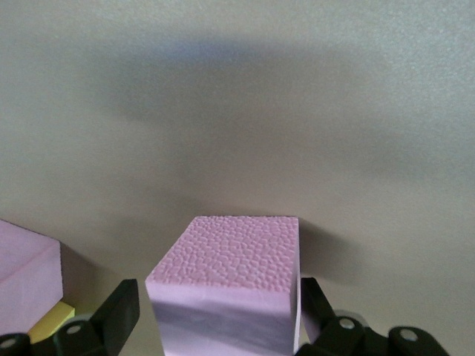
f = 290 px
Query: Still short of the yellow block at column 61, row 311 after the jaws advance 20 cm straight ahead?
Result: No.
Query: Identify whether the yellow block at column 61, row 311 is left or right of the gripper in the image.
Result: left
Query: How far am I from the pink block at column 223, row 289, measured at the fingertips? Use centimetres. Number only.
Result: 5.6
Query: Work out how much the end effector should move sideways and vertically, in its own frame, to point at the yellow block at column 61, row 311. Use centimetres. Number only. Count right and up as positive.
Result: [-13.4, -5.6]
